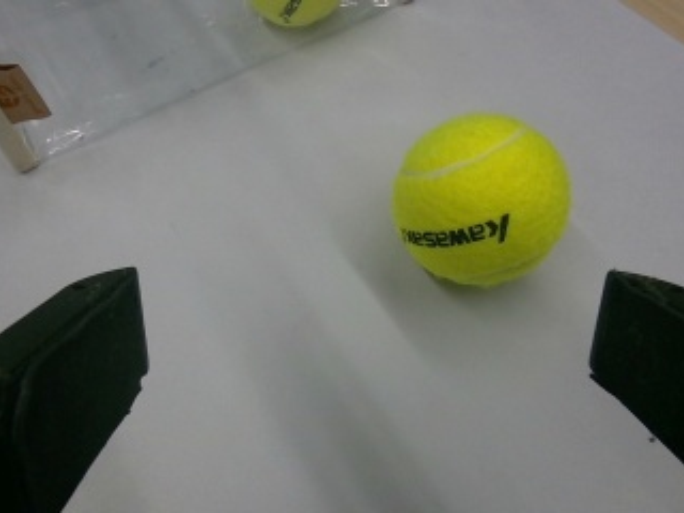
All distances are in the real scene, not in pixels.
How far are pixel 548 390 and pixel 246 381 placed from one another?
11.9 cm

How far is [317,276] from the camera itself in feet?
0.678

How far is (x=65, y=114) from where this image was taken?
0.821 feet

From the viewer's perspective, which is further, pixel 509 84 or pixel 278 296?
pixel 509 84

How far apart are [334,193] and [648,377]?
165 mm

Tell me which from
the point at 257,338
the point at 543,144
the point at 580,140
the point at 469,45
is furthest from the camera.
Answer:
the point at 469,45

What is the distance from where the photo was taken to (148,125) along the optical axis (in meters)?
0.246

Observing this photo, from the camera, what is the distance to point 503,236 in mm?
158

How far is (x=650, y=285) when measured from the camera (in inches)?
3.22

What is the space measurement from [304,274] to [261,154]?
0.072m

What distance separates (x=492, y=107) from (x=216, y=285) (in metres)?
0.171

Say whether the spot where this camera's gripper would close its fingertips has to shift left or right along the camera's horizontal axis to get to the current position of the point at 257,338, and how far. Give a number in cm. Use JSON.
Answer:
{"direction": "left", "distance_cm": 4.1}

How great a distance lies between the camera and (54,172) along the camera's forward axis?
0.233 metres

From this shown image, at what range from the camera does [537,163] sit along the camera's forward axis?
157 millimetres

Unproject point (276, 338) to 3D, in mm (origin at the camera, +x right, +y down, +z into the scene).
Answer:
(-27, 34, 194)

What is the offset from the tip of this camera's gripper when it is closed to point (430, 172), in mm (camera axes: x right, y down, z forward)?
(26, -36, 52)

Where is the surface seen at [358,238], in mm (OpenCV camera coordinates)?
(7, -8, 215)

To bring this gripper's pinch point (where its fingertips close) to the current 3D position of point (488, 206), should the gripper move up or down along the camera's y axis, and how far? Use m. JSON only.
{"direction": "up", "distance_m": 0.023}

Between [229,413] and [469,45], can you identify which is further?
[469,45]

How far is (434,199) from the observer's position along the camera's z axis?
0.162m

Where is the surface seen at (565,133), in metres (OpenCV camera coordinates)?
(0.115, -0.063, 0.242)

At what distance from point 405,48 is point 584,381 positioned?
0.658 ft

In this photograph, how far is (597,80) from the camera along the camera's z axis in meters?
0.259

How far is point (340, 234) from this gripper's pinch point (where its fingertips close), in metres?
0.105

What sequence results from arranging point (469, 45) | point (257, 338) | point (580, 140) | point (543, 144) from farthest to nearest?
1. point (469, 45)
2. point (580, 140)
3. point (257, 338)
4. point (543, 144)

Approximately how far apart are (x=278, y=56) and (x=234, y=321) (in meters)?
0.161
